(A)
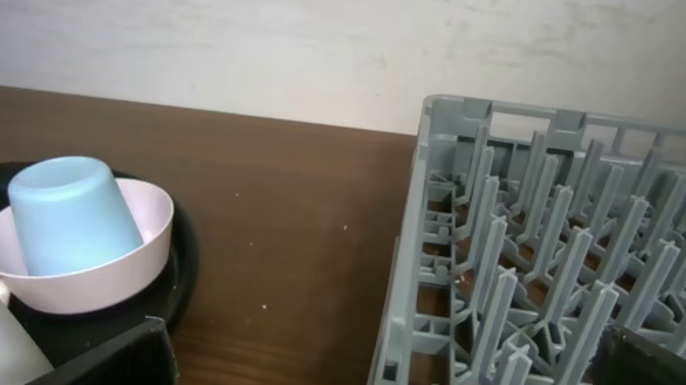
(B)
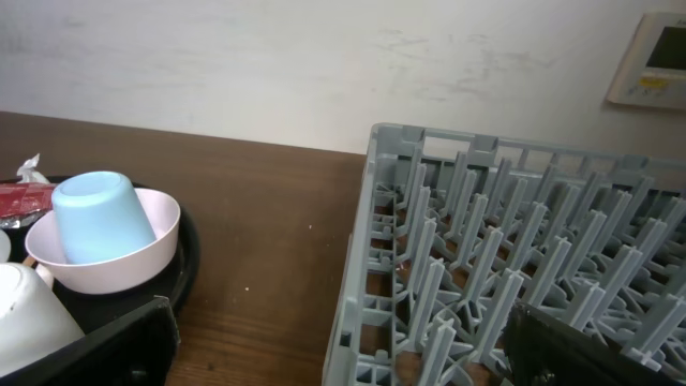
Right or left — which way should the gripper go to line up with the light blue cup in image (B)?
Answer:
left
